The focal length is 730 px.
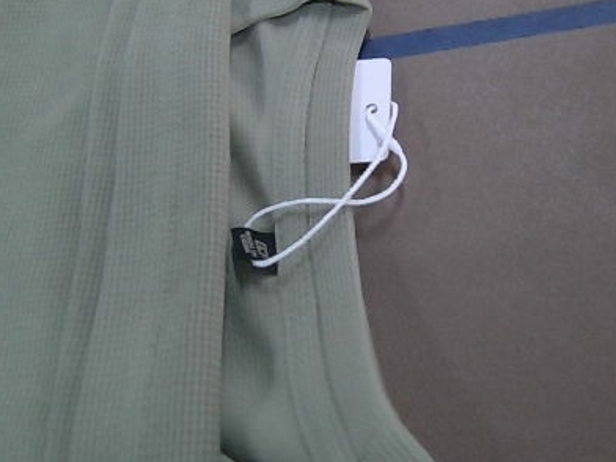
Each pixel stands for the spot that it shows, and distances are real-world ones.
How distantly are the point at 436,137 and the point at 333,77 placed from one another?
0.042 meters

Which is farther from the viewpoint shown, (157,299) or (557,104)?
(557,104)

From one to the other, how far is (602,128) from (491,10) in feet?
0.195

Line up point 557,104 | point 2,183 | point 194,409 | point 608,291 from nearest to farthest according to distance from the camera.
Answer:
1. point 194,409
2. point 608,291
3. point 557,104
4. point 2,183

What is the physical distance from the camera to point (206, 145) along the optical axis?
22.5 centimetres

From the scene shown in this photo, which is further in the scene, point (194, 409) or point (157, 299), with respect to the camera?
point (157, 299)

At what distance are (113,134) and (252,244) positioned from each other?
0.063m

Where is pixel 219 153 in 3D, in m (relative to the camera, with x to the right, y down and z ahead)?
(-0.027, -0.024, 0.223)

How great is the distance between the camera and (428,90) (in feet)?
0.793

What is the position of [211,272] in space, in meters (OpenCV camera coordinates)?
(-0.027, 0.011, 0.204)

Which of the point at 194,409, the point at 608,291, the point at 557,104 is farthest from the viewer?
the point at 557,104

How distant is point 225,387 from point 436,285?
6.8 cm

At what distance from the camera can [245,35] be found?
0.262 m

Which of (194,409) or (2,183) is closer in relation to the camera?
(194,409)

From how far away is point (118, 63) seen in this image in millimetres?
261

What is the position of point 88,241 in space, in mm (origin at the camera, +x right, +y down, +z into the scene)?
(-68, 3, 233)

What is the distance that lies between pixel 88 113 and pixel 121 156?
3.3 centimetres

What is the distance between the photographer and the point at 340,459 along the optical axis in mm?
187

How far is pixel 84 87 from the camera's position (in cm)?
26.5

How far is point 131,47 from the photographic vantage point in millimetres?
257

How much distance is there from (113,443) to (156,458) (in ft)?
0.045

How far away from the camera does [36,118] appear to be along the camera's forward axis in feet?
0.864

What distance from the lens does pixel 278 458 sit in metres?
0.194
